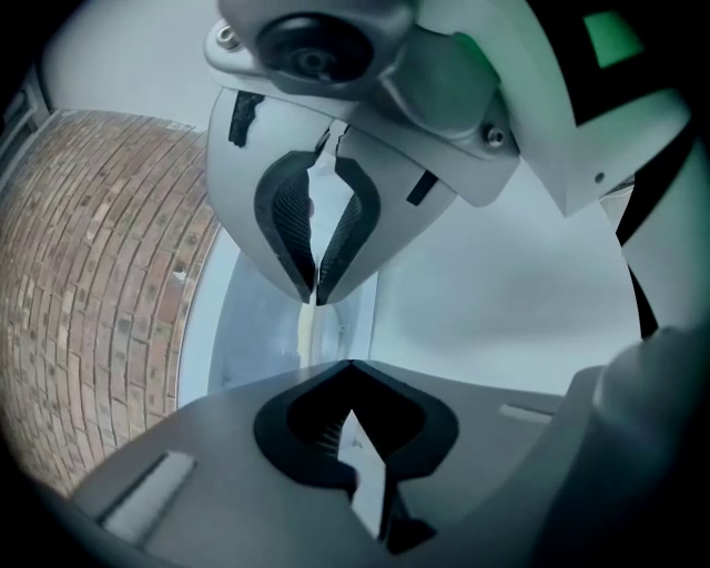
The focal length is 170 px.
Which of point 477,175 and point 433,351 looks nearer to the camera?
point 477,175

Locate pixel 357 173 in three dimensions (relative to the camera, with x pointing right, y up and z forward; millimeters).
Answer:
(1, 49, 66)

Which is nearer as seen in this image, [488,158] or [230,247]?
[488,158]

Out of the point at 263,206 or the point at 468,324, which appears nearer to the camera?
the point at 263,206

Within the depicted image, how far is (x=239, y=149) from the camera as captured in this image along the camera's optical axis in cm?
4.9

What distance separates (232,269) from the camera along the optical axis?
0.16 meters

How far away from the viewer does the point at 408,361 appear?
0.20 meters

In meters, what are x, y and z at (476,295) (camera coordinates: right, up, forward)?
(0.128, -0.013, 0.155)

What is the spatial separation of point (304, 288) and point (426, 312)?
0.510 feet

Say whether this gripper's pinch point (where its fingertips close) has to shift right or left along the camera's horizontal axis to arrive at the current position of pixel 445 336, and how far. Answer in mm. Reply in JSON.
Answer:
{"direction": "right", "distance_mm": 94}

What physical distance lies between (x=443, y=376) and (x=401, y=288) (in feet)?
0.42

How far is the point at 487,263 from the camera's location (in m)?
0.15

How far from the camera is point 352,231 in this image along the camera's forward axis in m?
0.09

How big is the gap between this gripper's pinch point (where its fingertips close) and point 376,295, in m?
0.17

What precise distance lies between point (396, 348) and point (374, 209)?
0.20 metres

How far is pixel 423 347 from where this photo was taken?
19.1 centimetres

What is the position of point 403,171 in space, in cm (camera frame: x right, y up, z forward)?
(2.1, 5.0, 6.5)

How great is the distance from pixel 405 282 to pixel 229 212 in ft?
0.72

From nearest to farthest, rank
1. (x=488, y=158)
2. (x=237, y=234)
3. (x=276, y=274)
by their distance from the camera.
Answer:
(x=488, y=158), (x=237, y=234), (x=276, y=274)

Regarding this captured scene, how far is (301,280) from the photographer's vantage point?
0.342 ft

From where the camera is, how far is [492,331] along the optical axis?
13.4 cm

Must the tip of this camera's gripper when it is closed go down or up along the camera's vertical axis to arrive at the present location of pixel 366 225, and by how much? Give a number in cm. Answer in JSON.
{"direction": "up", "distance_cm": 8.4}

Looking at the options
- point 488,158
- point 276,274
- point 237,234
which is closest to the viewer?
point 488,158

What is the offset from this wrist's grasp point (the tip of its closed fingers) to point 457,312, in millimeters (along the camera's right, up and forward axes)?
(105, 21, 58)

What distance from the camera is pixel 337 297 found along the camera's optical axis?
0.387 ft

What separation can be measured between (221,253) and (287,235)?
0.13 metres

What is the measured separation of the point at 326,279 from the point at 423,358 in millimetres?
161
